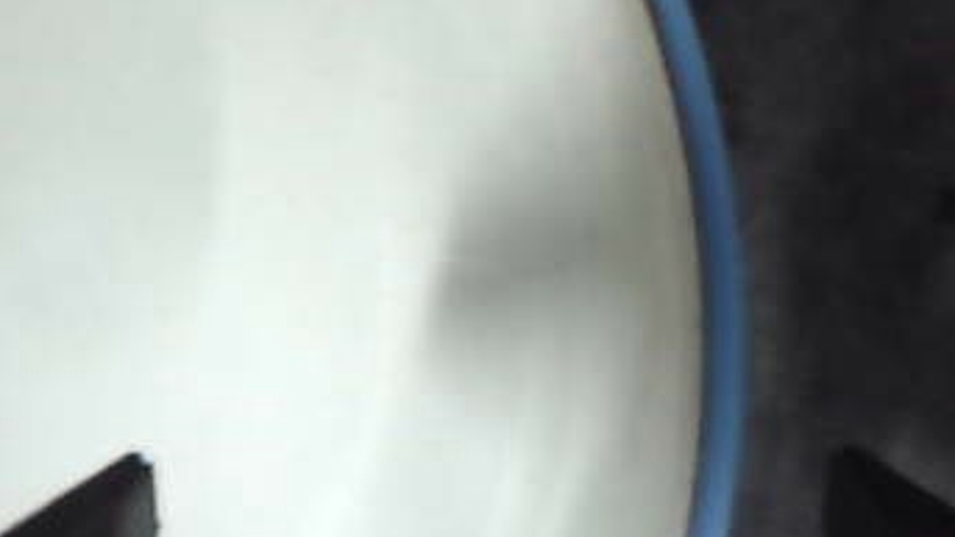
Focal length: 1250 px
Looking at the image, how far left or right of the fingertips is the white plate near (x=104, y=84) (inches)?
2.1 left
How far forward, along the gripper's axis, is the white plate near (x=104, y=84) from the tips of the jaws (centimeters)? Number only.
5.9
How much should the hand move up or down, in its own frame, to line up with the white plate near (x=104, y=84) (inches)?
1.0 up
